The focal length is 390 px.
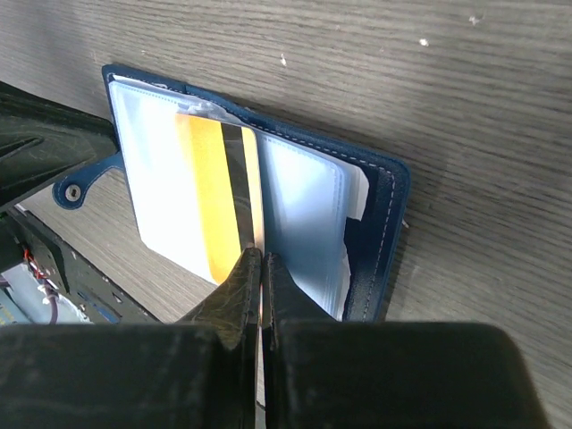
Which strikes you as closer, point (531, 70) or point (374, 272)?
point (531, 70)

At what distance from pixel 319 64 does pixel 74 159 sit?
0.485 ft

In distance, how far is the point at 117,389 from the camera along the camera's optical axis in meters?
0.031

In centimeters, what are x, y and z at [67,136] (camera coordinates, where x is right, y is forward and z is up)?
(-11.0, 18.9, 3.9)

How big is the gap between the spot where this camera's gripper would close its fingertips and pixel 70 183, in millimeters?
135

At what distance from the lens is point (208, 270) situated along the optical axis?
0.193 m

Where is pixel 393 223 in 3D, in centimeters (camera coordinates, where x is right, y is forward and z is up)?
(3.3, 12.1, -0.3)

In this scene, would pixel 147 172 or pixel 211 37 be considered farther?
pixel 147 172

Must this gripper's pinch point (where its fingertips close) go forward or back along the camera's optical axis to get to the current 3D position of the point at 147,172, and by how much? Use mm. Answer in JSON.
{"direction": "forward", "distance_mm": 43}

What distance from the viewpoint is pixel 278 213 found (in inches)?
5.70

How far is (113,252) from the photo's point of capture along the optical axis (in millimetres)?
298

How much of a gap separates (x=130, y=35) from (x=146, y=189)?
0.074 m

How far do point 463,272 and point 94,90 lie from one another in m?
0.202

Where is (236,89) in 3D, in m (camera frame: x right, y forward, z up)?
(-0.019, 0.143, 0.046)

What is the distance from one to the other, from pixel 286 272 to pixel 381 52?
2.66 inches

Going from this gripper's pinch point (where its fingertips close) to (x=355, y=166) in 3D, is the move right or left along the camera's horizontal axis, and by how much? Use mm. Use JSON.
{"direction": "right", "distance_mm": 30}

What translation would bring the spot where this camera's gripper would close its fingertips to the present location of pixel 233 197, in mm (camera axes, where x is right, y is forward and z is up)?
(-12, 7, 24)

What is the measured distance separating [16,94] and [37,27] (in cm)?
6.4

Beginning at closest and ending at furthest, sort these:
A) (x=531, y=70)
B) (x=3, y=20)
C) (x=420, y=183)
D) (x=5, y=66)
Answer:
(x=531, y=70) → (x=420, y=183) → (x=3, y=20) → (x=5, y=66)

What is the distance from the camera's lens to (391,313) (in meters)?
0.144

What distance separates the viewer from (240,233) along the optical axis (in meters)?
0.163

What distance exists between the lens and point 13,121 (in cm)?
17.3

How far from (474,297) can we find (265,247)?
76 mm

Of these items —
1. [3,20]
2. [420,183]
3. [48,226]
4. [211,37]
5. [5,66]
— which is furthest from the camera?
[48,226]

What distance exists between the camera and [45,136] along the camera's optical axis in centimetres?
18.5

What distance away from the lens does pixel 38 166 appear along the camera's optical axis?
0.195m

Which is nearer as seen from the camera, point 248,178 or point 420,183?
point 420,183
